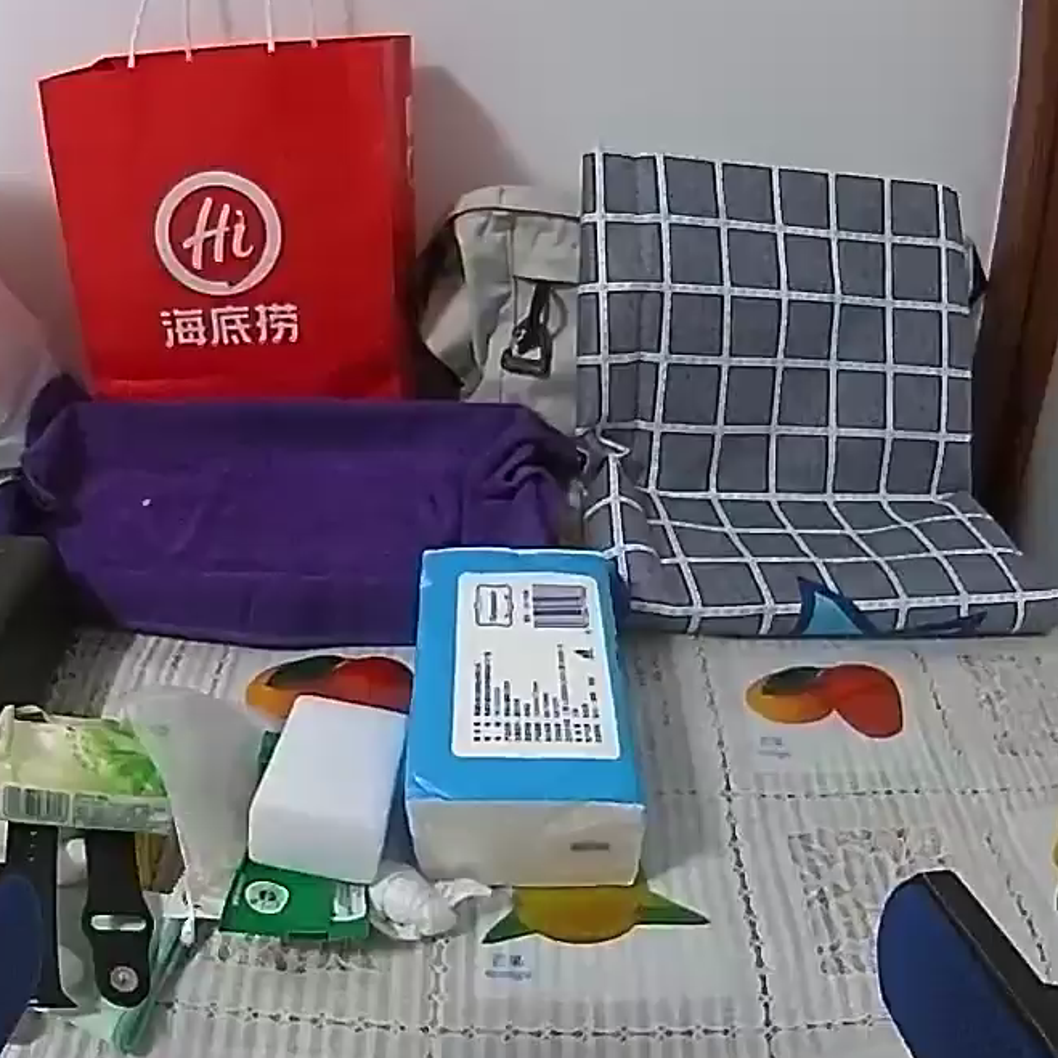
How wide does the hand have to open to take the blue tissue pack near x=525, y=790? To grasp the blue tissue pack near x=525, y=790, the gripper must open about 86mm.
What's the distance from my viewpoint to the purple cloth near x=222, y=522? The purple cloth near x=222, y=522 is at a depth of 601mm.
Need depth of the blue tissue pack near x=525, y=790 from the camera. The range from the camera to the blue tissue pack near x=525, y=790 is 357mm.
